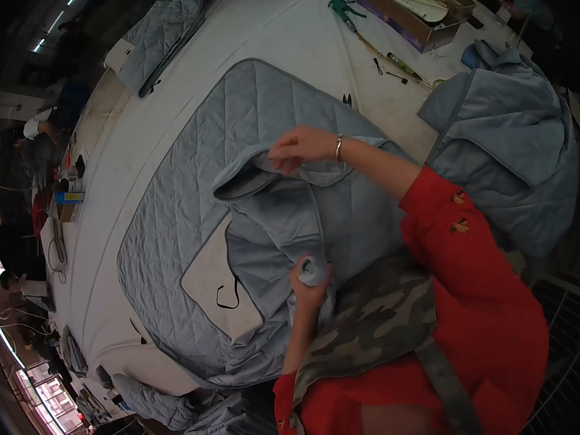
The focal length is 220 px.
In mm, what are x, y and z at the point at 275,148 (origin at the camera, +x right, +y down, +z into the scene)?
(-25, -116, 361)

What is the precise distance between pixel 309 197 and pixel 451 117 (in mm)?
410

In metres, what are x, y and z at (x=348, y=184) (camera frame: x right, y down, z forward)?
(0.138, -0.080, 0.514)

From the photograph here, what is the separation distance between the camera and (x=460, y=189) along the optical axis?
268 millimetres

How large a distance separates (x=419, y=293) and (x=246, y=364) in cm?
56.3

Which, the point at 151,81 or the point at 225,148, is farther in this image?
the point at 151,81

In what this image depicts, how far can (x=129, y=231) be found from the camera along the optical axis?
72.4 cm

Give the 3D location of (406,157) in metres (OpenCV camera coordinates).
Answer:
(0.292, -0.155, 0.491)

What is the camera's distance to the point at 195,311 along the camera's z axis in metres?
0.65

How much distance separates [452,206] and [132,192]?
976mm

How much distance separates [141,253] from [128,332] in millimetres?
465

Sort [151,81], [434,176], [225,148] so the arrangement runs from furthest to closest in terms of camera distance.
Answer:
[151,81] → [225,148] → [434,176]

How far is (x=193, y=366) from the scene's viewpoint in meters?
0.63

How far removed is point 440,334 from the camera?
0.472 feet

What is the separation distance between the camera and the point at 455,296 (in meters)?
0.17

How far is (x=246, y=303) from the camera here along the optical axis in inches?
19.47

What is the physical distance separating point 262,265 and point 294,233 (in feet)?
0.34

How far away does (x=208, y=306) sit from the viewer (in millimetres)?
625

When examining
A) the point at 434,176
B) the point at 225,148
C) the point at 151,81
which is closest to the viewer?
the point at 434,176

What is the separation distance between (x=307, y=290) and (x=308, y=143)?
0.24 metres

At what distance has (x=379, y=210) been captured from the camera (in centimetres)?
49.2
